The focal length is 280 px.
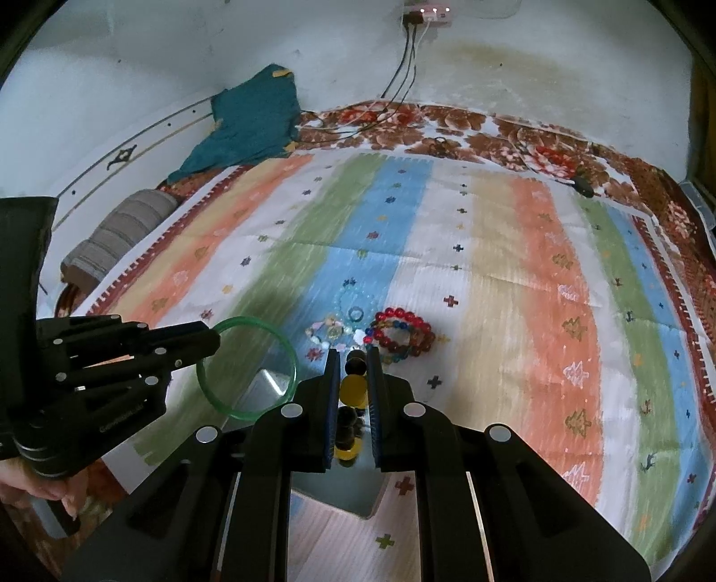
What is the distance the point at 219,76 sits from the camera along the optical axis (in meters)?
0.883

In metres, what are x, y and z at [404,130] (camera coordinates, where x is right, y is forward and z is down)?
(0.151, 0.767, -0.522)

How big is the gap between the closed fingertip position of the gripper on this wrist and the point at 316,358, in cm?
19.5

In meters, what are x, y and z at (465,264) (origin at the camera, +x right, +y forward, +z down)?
(0.160, 0.383, -0.041)

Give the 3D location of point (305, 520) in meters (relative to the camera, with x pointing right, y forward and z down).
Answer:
(-0.047, 0.183, 0.206)

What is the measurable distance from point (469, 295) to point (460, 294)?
1.3cm

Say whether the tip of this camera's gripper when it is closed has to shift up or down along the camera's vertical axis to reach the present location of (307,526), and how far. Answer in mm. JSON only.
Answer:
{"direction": "down", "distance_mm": 173}

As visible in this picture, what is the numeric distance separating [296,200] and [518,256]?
0.447 meters

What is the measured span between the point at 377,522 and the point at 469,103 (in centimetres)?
108.4

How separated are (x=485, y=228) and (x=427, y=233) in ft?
0.352

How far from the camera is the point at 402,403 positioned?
8.7cm

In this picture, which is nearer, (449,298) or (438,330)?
(438,330)

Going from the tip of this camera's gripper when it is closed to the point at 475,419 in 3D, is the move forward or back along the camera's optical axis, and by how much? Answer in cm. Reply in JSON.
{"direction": "forward", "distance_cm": 11.2}

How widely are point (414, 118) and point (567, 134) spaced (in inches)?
21.99

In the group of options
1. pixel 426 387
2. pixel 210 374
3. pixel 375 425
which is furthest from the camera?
pixel 210 374

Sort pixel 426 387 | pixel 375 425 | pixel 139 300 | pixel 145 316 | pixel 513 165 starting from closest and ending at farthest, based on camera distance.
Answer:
pixel 375 425 < pixel 426 387 < pixel 145 316 < pixel 139 300 < pixel 513 165

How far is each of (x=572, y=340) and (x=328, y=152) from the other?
74.4 cm

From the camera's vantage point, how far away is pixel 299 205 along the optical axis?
1.772ft

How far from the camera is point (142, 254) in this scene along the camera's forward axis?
51.8 cm

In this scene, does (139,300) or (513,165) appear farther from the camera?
(513,165)

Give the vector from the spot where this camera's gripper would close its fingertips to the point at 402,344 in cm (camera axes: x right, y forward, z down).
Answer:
(5.2, 18.4, 2.3)

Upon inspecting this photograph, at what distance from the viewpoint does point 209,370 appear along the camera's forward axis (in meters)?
0.304

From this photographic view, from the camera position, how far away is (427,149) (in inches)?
26.98

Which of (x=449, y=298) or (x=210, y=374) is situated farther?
(x=449, y=298)

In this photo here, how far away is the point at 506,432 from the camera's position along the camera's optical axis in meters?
0.064

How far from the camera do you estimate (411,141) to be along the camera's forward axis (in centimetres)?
72.0

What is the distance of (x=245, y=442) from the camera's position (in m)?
0.069
